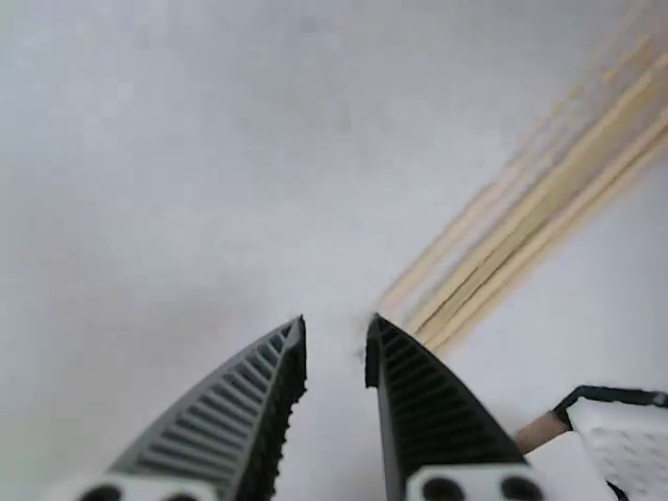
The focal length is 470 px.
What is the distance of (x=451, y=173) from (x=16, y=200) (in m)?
0.18

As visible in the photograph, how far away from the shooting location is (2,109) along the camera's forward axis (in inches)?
7.56

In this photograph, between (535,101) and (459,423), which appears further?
(535,101)

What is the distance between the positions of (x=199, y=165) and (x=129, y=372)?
107mm

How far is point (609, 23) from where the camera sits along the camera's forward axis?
16.7 cm

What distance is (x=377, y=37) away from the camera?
17.4 centimetres

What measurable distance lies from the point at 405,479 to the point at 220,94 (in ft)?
0.51

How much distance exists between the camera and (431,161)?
184mm

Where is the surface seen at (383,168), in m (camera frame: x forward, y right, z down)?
(0.187, 0.020, -0.033)

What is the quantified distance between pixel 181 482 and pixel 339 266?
0.13m

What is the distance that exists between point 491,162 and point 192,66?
121 millimetres

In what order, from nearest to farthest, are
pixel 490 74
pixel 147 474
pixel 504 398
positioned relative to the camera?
pixel 147 474
pixel 490 74
pixel 504 398

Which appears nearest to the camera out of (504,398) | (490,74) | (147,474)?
(147,474)

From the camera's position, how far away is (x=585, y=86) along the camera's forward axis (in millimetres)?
174

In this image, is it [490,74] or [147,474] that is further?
[490,74]

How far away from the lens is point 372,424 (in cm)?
22.4

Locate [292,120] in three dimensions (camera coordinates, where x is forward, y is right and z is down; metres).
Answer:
(0.184, -0.016, -0.051)

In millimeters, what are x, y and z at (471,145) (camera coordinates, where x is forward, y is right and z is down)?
(181, 53, -41)

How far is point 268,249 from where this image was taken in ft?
0.66

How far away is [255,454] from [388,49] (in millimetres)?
147

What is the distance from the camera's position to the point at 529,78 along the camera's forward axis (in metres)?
0.17

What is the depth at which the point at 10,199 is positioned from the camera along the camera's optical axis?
0.20 metres

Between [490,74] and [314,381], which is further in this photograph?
[314,381]
